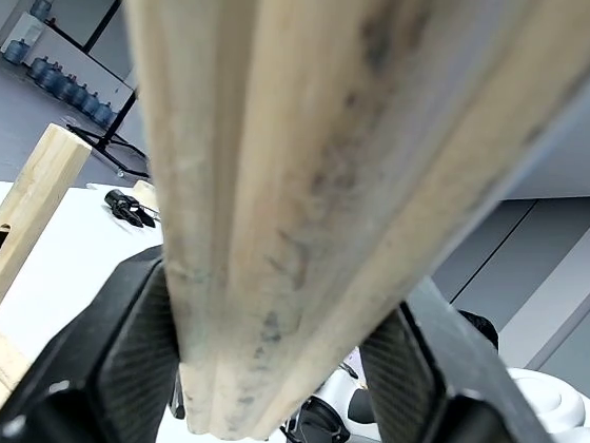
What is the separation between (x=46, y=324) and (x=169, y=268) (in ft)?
1.459

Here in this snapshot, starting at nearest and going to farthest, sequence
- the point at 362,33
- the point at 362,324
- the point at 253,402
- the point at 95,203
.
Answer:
the point at 362,33, the point at 362,324, the point at 253,402, the point at 95,203

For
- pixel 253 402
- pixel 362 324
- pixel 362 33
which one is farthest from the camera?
pixel 253 402

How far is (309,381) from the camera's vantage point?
8.1 cm

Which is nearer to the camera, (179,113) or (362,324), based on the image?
(179,113)

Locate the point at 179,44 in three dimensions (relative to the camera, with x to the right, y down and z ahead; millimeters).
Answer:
(-15, -22, 41)

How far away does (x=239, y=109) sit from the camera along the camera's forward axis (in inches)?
1.70

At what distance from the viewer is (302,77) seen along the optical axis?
1.58 inches

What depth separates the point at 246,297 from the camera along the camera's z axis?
0.060 meters

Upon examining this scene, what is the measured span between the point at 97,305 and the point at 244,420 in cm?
6.2

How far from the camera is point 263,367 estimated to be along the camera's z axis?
0.238ft

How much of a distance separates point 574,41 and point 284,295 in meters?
0.053

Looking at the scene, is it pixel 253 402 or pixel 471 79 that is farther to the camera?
pixel 253 402

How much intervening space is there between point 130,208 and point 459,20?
0.881 meters

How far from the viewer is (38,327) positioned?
36.8 centimetres

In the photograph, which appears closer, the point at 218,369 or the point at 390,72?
the point at 390,72

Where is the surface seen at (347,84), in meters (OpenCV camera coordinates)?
(0.006, -0.017, 0.040)

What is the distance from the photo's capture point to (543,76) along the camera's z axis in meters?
0.041

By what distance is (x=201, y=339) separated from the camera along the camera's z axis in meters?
0.069

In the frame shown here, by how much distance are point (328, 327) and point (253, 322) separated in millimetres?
16

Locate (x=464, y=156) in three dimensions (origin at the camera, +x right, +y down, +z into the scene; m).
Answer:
(0.023, -0.009, 0.044)

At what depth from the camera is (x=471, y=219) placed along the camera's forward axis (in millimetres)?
51

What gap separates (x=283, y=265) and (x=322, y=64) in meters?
0.032
